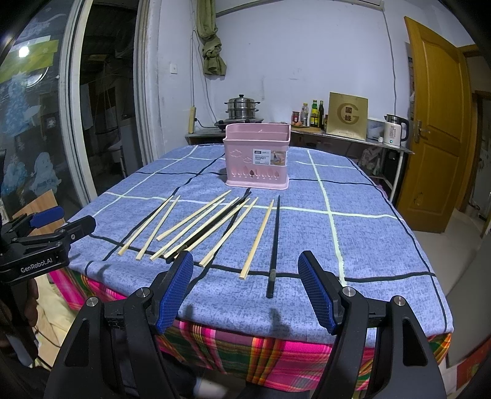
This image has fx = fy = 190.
Question: Which side border of the image, right or left, has less space between it and the kettle?
Answer: right

Question: Panning which way, right or left, would be a mistake if you want the kettle centred in the shot?
Answer: left

